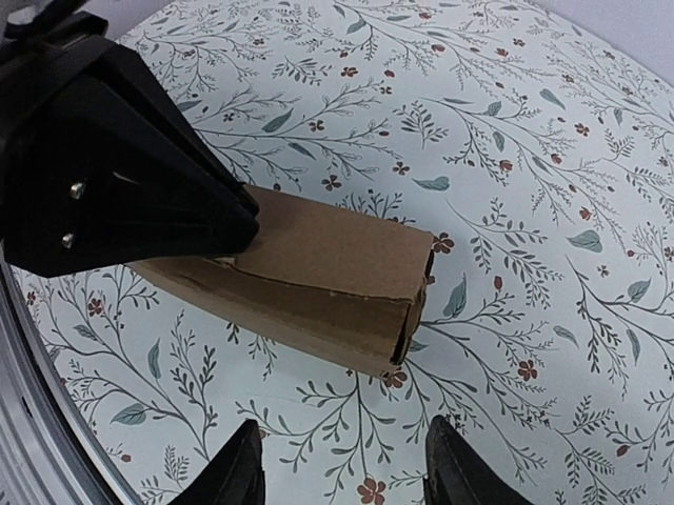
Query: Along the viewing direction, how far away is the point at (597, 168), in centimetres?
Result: 25.9 centimetres
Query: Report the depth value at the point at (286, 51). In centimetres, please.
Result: 34.8 centimetres
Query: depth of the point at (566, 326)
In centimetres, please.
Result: 20.9 centimetres
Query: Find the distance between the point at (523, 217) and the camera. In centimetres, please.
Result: 24.5 centimetres
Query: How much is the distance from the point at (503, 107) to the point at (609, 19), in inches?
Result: 11.1 inches
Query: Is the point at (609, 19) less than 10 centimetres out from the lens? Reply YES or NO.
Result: NO
